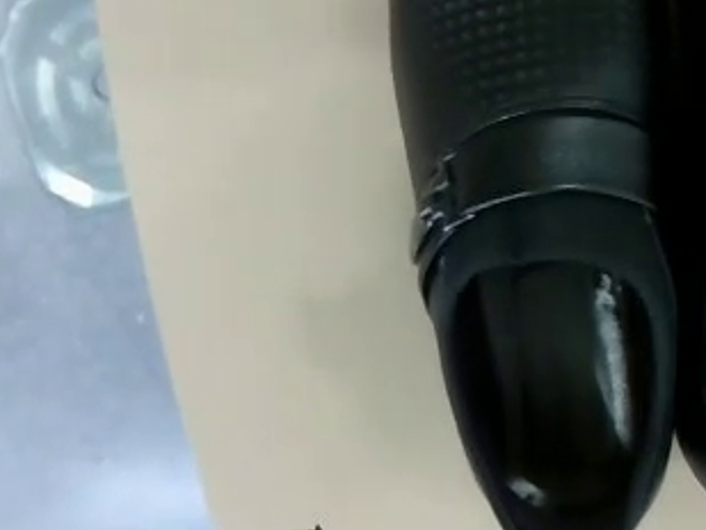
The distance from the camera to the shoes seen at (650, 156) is 20.6 cm.
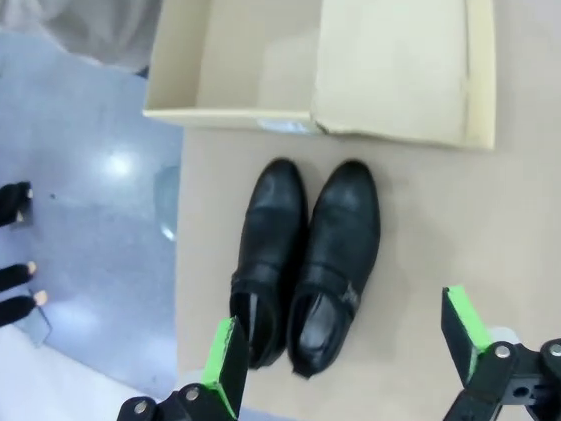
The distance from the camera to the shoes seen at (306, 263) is 41.4 cm.
